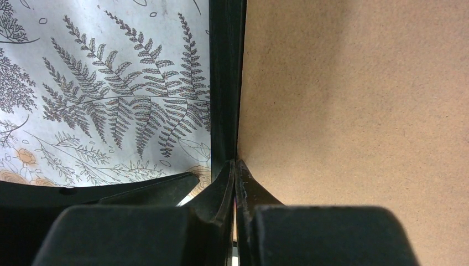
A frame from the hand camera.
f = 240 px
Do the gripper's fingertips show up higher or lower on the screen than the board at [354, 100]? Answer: Lower.
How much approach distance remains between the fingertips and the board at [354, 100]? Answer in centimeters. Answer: Approximately 0.6 centimeters.
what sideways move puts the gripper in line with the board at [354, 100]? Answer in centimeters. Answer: Right by 5.8 centimeters.
